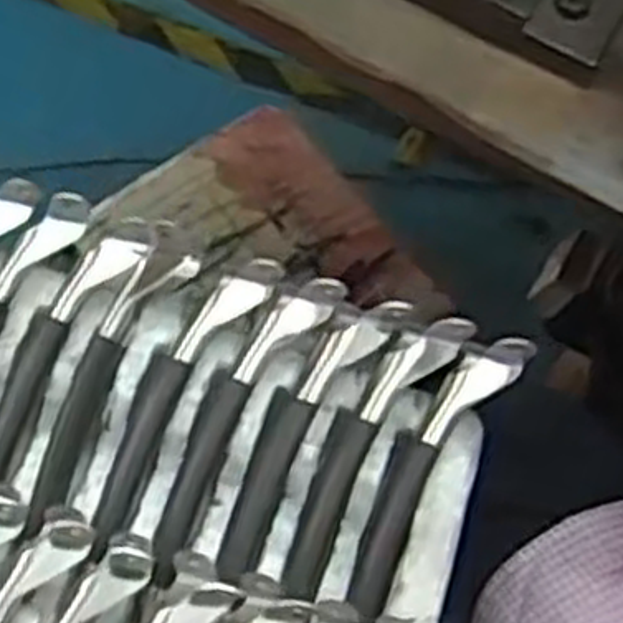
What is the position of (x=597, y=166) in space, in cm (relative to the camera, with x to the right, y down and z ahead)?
(13.7, -7.0, 59.5)

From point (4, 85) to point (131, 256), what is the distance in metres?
0.97

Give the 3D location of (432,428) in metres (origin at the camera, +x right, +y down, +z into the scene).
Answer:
(0.061, 0.060, 0.616)

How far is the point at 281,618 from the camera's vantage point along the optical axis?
534 millimetres

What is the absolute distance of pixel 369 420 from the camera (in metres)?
0.61

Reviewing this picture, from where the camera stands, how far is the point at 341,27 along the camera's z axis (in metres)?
0.62

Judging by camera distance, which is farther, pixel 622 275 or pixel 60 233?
pixel 622 275

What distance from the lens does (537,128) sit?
0.61 m

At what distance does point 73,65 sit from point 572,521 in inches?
42.73

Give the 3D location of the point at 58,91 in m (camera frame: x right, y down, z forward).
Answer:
(-0.322, -0.279, 1.530)

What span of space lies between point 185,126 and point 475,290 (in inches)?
17.59

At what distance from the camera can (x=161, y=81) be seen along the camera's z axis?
1.56 m

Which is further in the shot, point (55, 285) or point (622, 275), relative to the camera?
point (622, 275)

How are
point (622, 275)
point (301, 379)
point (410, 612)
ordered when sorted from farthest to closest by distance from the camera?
point (622, 275) → point (301, 379) → point (410, 612)

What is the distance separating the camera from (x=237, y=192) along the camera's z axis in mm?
1030

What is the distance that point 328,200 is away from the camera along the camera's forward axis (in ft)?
3.43

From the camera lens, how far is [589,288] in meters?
0.87

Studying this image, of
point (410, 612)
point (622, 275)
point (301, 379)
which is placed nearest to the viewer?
point (410, 612)

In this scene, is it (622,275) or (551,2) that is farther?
(622,275)

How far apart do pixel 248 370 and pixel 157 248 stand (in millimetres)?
78

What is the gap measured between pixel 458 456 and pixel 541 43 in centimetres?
21.1

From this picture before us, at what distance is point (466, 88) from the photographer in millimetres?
611

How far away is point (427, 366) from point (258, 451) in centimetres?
9.7
